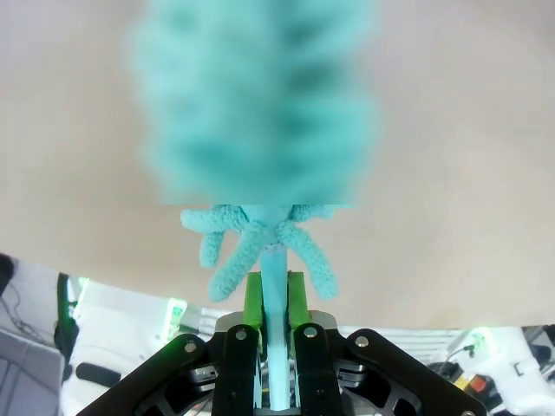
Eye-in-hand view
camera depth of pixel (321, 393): 3.1 in
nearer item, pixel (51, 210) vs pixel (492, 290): pixel (51, 210)
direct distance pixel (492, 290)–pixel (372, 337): 12.2 in
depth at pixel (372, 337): 3.9 in
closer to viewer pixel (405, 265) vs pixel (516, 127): pixel (516, 127)
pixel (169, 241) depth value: 9.3 in
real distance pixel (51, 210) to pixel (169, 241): 4.2 in
